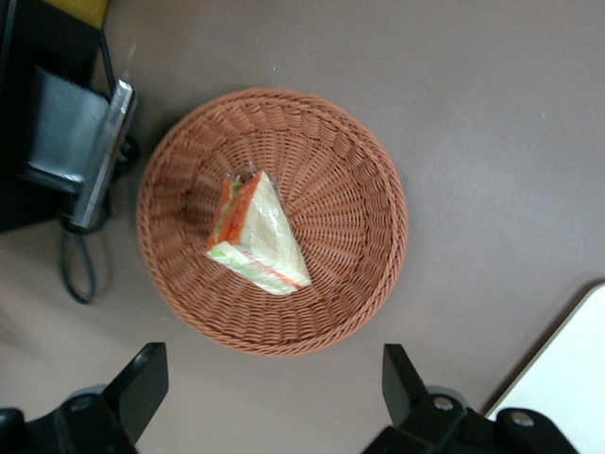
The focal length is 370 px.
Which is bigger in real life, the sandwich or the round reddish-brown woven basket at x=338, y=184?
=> The round reddish-brown woven basket
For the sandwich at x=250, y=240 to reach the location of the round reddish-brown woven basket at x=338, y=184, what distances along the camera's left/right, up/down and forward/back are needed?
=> 8.6cm right; 6.1cm up; 9.1cm forward
